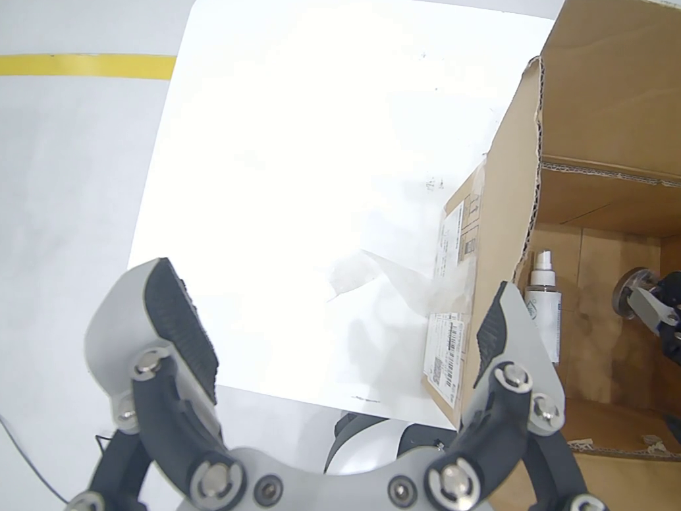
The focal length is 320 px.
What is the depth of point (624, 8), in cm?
15.7
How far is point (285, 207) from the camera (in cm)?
43.2
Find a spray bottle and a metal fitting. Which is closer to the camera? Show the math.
Spray bottle: pixel (545, 308), depth ≈ 36.3 cm
Metal fitting: pixel (626, 289), depth ≈ 30.8 cm
Depths: 30.8 < 36.3
Answer: metal fitting
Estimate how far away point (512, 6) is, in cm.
105.5
